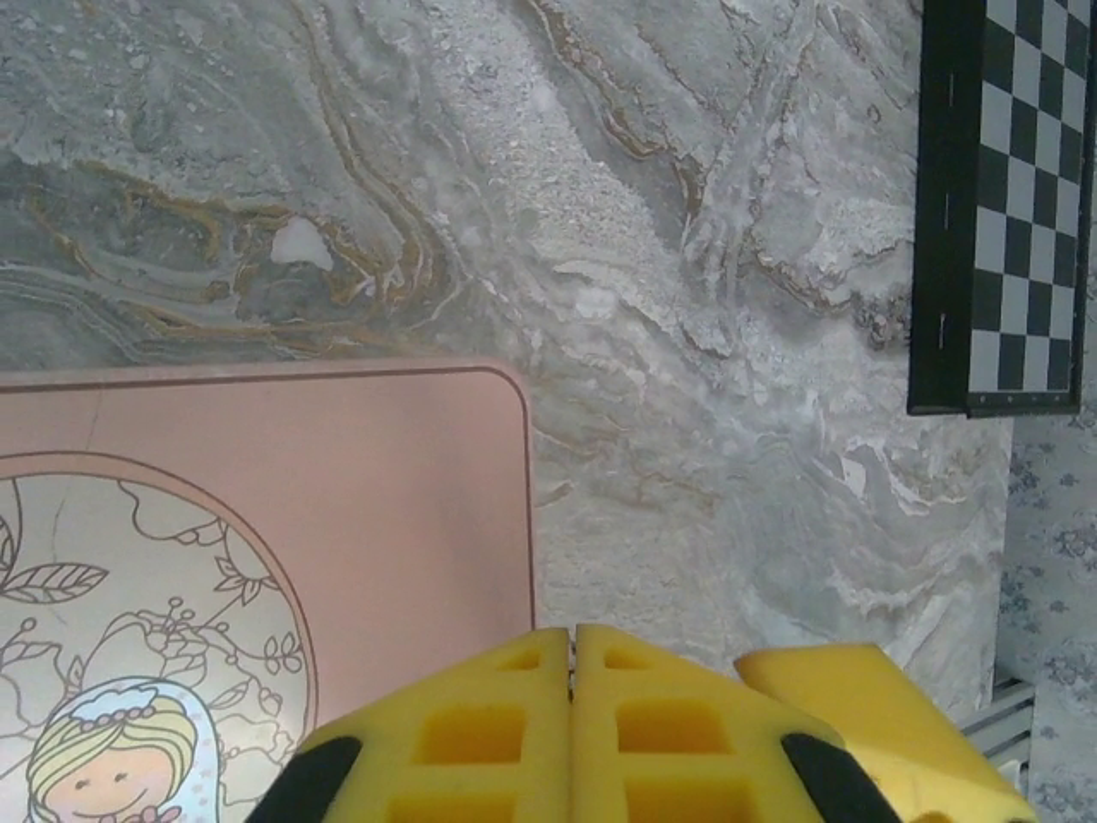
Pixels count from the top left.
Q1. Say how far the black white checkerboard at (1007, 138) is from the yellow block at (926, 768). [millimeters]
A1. 496 mm

